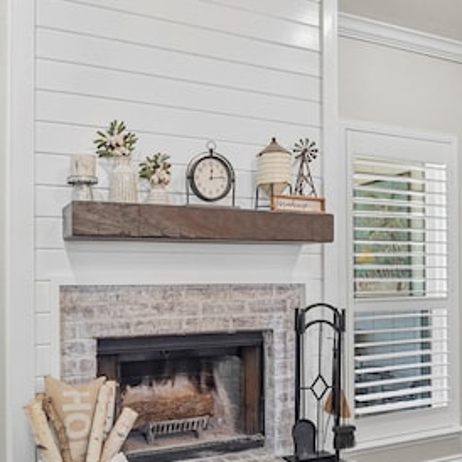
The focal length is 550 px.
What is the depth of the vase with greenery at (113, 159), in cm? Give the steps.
Opposite edges: (115, 119), (115, 202)
Physical size ≈ 34.0 cm
Size in pixels = 202 - 119 = 83 px
Distance = focal length * physical size / size in pixels = 550 * 34.0 / 83 = 225.3 cm
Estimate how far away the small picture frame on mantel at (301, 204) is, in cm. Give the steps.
Opposite edges: (270, 201), (326, 204)
Physical size ≈ 25.7 cm
Size in pixels = sqrt((326 - 270)^2 + (204 - 201)^2) = 56 px
Distance = focal length * physical size / size in pixels = 550 * 25.7 / 56 = 252.4 cm
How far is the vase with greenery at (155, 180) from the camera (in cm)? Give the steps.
Opposite edges: (155, 152), (155, 203)
Physical size ≈ 21.6 cm
Size in pixels = 203 - 152 = 51 px
Distance = focal length * physical size / size in pixels = 550 * 21.6 / 51 = 232.9 cm
